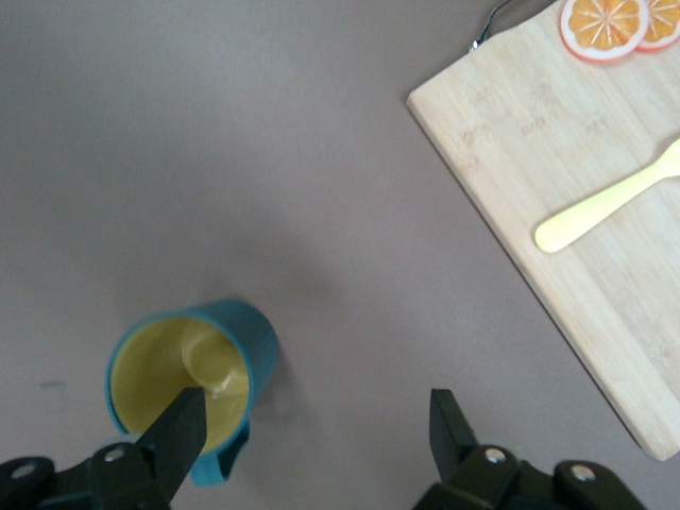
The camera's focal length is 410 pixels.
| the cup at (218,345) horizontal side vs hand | left |
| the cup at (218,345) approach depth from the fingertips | 5.9 in |
